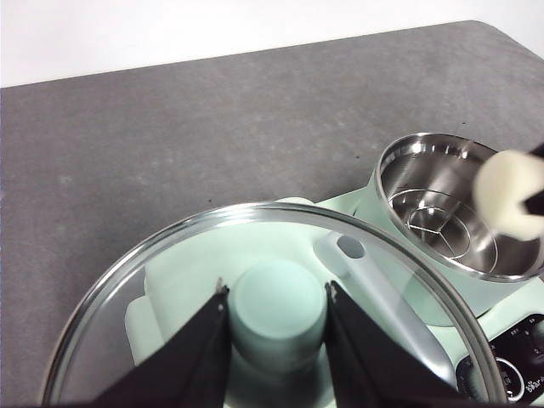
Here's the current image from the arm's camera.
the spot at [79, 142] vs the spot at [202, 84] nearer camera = the spot at [79, 142]
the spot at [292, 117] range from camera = 0.581 meters
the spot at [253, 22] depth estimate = 0.643 meters
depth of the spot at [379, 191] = 0.316 meters
